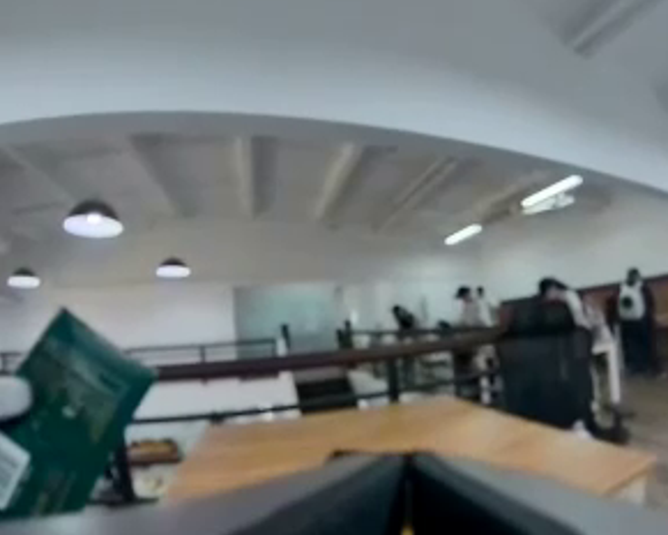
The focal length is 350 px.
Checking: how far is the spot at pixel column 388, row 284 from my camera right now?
665.7 centimeters or so.
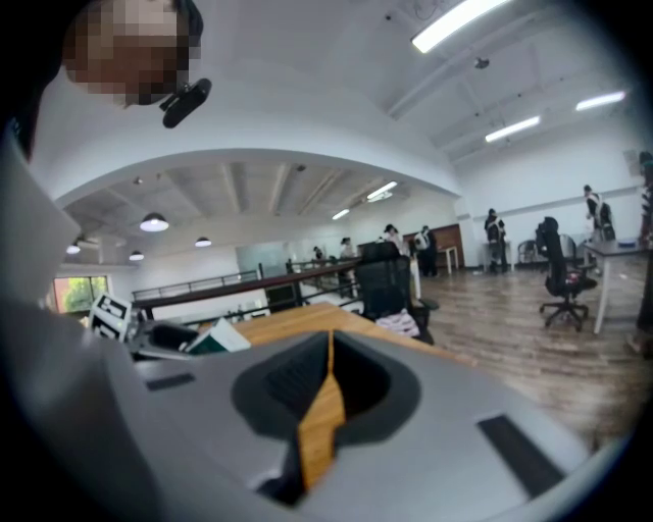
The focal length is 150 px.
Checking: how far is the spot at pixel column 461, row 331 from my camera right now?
138.0 centimeters or so.
